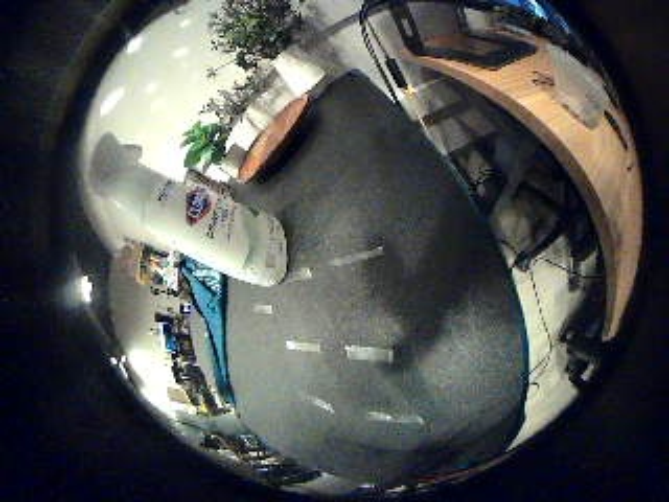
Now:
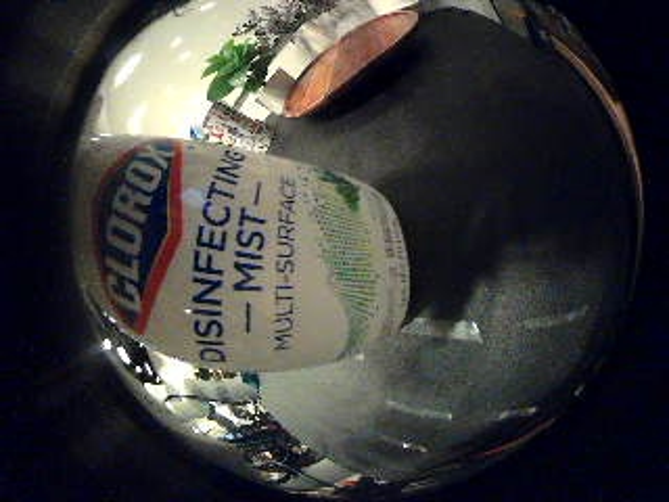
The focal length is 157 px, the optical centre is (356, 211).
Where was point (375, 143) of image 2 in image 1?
[281, 193]
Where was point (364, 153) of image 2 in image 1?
[276, 199]
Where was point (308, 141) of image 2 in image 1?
[253, 196]
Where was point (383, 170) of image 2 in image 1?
[282, 206]
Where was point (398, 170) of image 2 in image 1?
[287, 204]
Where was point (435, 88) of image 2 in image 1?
[310, 154]
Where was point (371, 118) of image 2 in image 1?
[281, 178]
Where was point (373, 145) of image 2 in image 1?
[280, 194]
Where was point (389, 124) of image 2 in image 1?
[287, 181]
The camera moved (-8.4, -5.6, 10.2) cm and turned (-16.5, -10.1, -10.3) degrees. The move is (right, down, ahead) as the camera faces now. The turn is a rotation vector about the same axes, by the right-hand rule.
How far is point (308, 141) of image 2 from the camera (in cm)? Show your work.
Same point in image 1: (253, 196)
Lens distortion: too large to triangulate
Estimated depth ≈ 21.2 cm
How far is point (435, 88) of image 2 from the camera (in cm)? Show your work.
Same point in image 1: (310, 154)
Lens distortion: too large to triangulate
Estimated depth ≈ 10.9 cm
